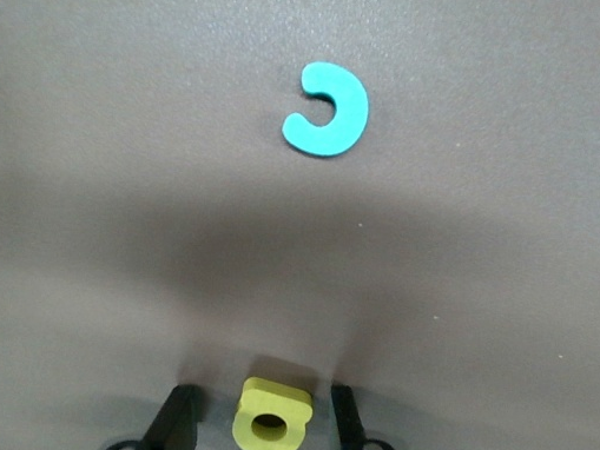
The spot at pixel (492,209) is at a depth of 0.139 meters.
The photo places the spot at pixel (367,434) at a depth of 0.156 meters.
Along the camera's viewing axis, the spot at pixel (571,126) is 0.134 meters out.
